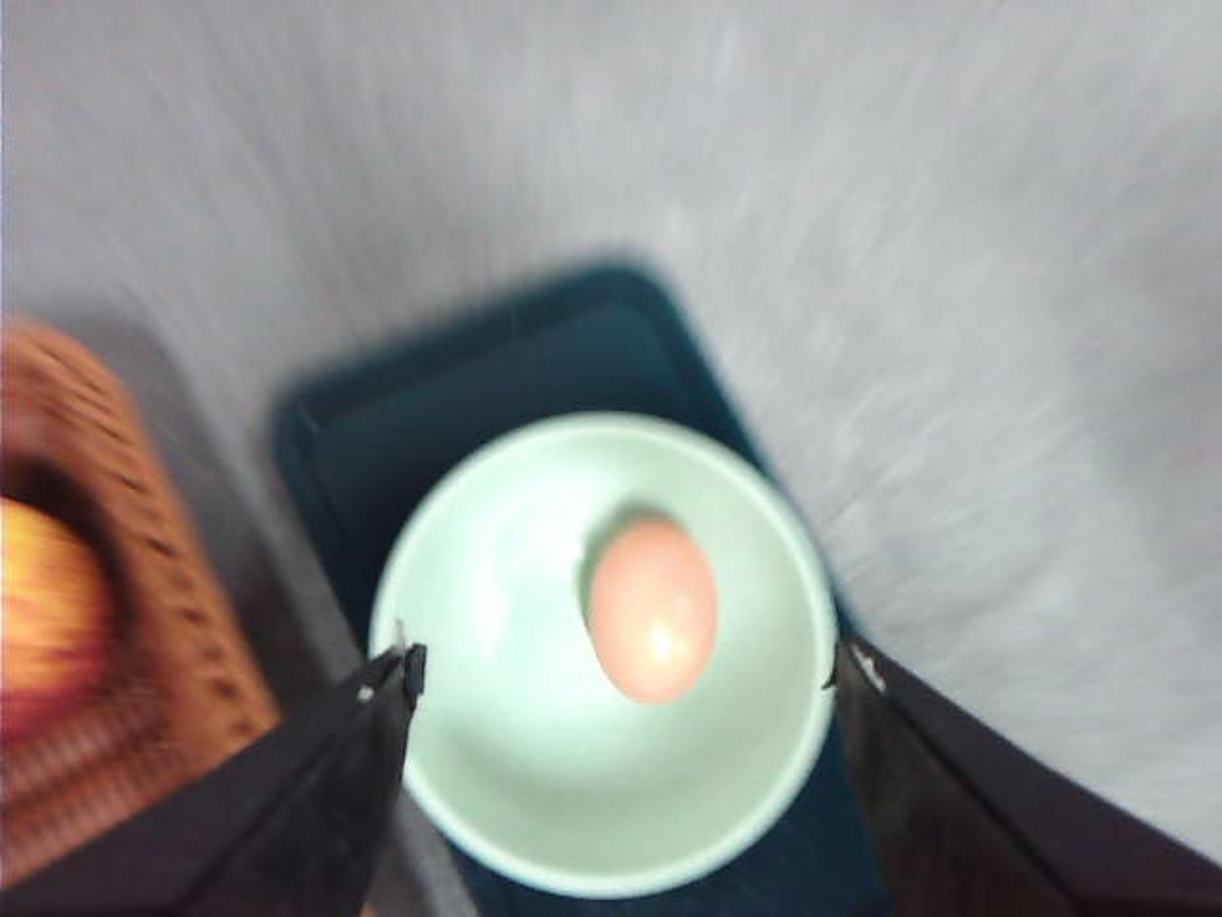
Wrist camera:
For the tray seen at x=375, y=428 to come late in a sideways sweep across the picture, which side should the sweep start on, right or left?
right
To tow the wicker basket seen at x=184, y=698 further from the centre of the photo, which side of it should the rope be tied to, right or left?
left
